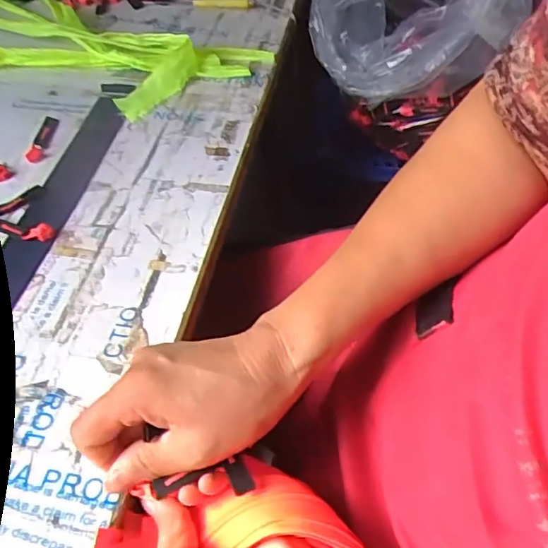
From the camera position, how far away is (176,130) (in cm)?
52.0

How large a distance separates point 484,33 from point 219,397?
56.3 centimetres

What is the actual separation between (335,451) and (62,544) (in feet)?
0.56

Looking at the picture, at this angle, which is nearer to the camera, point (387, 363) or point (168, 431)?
point (168, 431)

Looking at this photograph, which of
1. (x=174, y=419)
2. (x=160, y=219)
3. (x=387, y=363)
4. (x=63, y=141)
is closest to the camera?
(x=174, y=419)

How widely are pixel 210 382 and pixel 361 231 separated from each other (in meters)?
0.14

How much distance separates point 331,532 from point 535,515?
101mm

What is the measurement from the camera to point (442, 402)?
0.28 m

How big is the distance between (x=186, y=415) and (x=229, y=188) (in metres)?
0.24

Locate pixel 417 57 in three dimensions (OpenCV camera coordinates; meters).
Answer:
(0.161, -0.243, 0.592)

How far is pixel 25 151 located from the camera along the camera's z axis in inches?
19.43

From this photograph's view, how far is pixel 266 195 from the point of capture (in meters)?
0.82

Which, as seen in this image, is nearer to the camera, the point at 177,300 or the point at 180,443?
the point at 180,443

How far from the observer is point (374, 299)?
304mm

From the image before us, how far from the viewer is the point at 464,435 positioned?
254mm

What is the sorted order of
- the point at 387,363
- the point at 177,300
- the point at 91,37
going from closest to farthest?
the point at 387,363
the point at 177,300
the point at 91,37

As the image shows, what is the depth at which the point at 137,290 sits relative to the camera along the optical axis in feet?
1.29

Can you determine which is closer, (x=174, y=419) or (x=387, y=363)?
(x=174, y=419)

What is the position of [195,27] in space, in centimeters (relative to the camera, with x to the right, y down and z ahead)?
(-9.6, -30.3, 64.9)

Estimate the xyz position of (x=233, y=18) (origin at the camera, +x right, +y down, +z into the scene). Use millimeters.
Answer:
(-51, -322, 664)

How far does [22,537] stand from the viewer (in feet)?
0.94

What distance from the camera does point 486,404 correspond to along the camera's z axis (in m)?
0.25

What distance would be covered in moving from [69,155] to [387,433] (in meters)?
0.38
